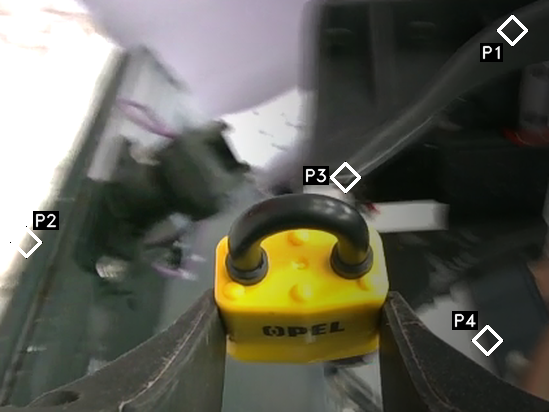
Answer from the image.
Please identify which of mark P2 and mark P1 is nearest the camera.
mark P1
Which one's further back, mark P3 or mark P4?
mark P4
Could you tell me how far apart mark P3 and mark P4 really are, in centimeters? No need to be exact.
236
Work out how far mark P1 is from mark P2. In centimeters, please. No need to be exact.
41
